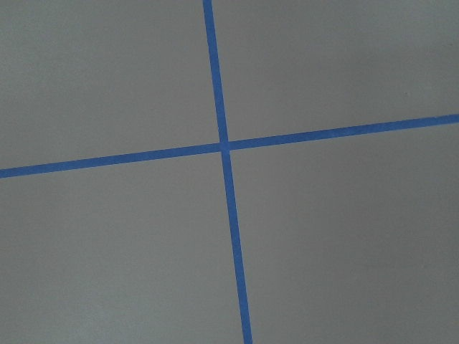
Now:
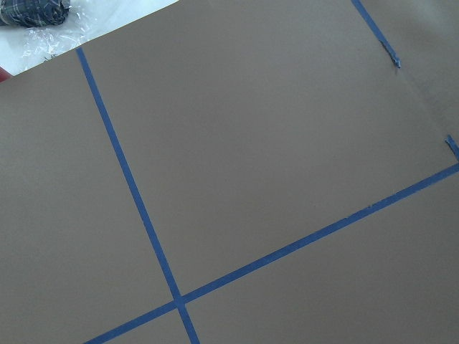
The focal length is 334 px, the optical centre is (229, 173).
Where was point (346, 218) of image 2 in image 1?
[434, 117]
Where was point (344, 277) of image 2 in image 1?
[405, 177]
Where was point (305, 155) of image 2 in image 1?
[418, 32]
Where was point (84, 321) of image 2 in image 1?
[119, 134]
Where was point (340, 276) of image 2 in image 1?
[401, 174]
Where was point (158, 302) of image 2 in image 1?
[203, 140]
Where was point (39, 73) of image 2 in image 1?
out of view
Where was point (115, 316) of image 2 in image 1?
[153, 139]
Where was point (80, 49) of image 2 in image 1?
out of view
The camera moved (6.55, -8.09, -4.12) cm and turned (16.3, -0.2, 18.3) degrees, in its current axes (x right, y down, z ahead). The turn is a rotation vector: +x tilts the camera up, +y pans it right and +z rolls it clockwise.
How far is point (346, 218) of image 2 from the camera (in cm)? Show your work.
In image 1: (434, 117)
Lens distortion: small
With the camera's turn undone = (434, 117) rotated by (-16.3, 0.2, -18.3) degrees = (416, 151)
Shift in x = 416 - 346 = 70 px
Pixels from centre = 416 - 229 = 187 px
Depth = (focal length * move right - pixels from centre * move ahead) / shift = (334 * 6.55 - 187 * (-4.12)) / 70 = (2187.7 - (-770.44)) / 70 = 2958.14 / 70 = 42.3 cm
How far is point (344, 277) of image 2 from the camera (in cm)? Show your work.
In image 1: (405, 177)
Lens distortion: small
With the camera's turn undone = (405, 177) rotated by (-16.3, 0.2, -18.3) degrees = (417, 215)
Shift in x = 417 - 344 = 73 px
Pixels from centre = 417 - 229 = 188 px
Depth = (focal length * move right - pixels from centre * move ahead) / shift = (334 * 6.55 - 188 * (-4.12)) / 73 = (2187.7 - (-774.56)) / 73 = 2962.26 / 73 = 40.6 cm
